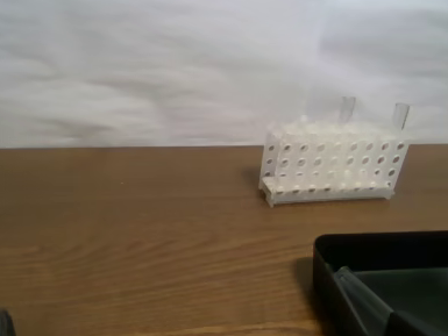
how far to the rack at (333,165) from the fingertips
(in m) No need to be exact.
0.43 metres.
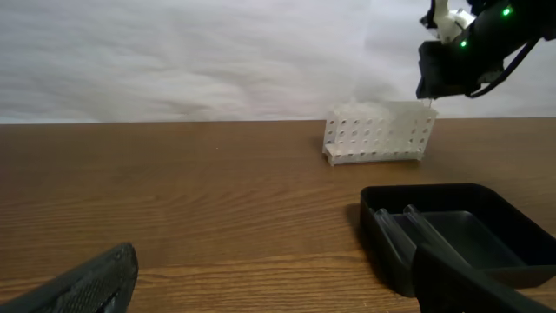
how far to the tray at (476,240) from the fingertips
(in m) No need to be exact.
0.36 metres.
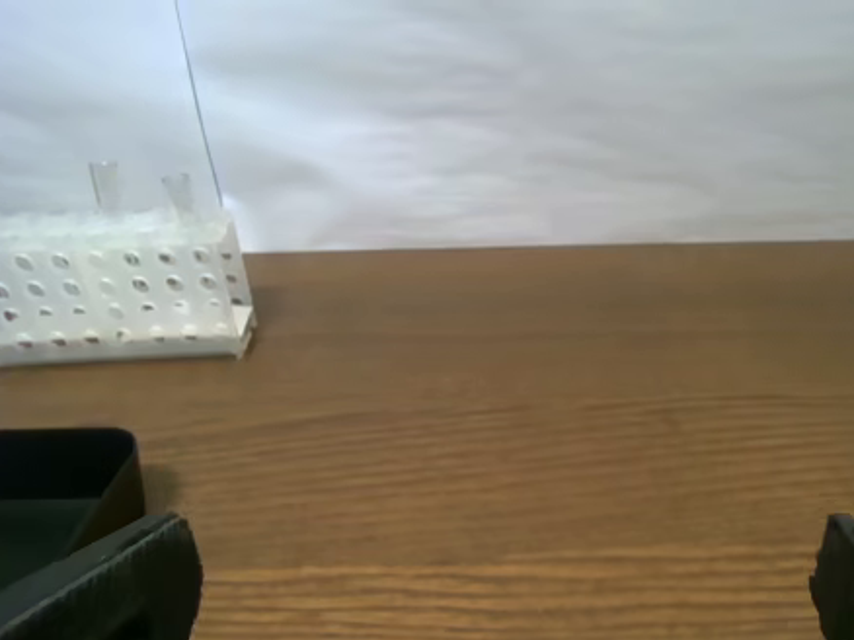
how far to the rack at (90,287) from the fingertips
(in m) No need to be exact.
0.44 metres.
